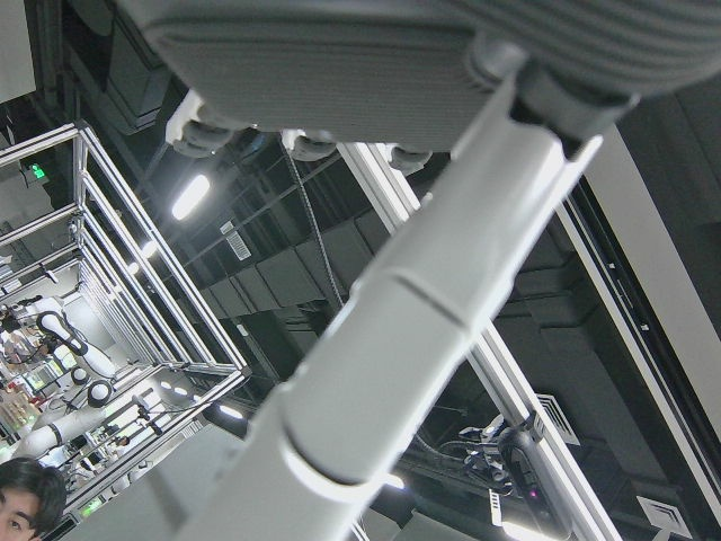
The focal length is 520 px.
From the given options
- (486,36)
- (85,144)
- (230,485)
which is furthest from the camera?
(85,144)

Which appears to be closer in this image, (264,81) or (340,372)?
(264,81)

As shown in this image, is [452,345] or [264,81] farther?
[452,345]

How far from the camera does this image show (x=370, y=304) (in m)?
0.132

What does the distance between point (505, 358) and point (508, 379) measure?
0.075 feet

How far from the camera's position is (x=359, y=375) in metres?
0.126

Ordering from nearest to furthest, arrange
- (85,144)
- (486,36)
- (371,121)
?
(486,36) → (371,121) → (85,144)

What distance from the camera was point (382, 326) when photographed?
0.418ft

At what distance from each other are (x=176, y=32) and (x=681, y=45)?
7.8 cm

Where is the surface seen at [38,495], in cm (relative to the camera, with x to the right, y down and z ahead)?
(-72.9, 51.2, 116.8)

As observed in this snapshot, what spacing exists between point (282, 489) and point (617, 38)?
0.118 meters

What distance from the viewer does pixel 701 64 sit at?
7.8 cm

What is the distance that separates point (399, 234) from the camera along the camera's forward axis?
0.136 metres

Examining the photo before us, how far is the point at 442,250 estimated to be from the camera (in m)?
0.124

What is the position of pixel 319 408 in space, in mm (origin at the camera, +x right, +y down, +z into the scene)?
(-11, 35, 129)

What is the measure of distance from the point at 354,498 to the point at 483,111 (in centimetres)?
10.0

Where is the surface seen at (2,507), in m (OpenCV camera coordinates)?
(-0.790, 0.527, 1.137)

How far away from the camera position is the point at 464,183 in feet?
0.408

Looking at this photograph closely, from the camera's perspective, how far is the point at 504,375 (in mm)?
570

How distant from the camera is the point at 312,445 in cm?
12.9

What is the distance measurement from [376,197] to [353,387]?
1.425ft

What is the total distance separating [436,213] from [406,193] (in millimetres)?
421
